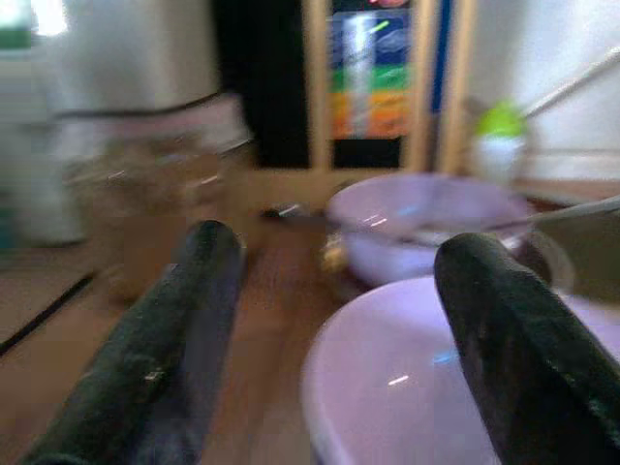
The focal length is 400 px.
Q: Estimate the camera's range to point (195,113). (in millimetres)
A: 258
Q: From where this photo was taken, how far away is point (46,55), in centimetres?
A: 22.9
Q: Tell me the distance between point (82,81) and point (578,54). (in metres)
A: 0.503
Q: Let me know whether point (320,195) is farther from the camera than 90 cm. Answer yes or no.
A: no
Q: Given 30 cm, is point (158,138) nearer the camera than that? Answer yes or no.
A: yes
